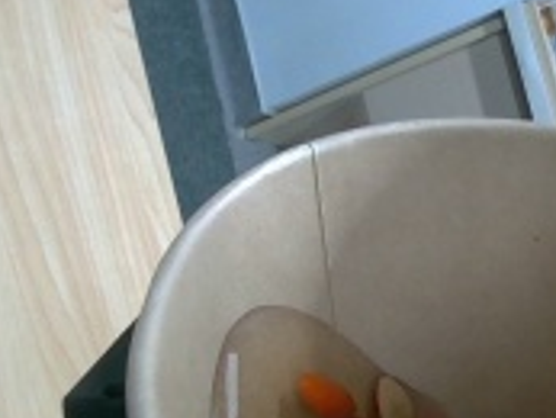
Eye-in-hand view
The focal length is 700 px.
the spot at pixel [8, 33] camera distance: 42 cm
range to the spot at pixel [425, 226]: 11 cm
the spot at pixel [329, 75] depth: 162 cm
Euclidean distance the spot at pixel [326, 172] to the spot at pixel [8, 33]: 37 cm
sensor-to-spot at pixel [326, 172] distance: 10 cm
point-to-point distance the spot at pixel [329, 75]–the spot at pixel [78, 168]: 124 cm
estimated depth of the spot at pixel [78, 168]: 43 cm
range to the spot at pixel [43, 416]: 36 cm
